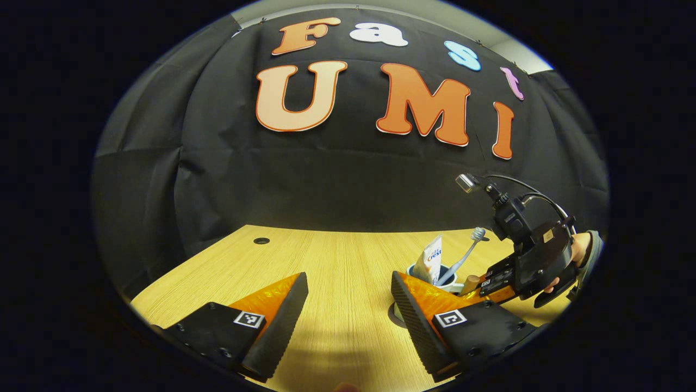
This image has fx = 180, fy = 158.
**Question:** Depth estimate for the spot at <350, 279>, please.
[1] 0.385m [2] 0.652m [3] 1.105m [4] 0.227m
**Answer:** [1] 0.385m

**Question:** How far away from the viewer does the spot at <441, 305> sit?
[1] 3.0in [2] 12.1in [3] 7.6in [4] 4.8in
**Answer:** [1] 3.0in

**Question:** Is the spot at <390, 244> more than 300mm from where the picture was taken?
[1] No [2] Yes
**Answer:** [2] Yes

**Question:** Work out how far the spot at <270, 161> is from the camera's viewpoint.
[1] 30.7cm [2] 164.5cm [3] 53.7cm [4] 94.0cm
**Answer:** [3] 53.7cm

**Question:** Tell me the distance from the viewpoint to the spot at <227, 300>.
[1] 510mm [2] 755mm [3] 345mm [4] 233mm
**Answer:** [4] 233mm

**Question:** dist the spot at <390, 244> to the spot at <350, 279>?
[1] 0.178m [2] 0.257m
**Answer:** [2] 0.257m

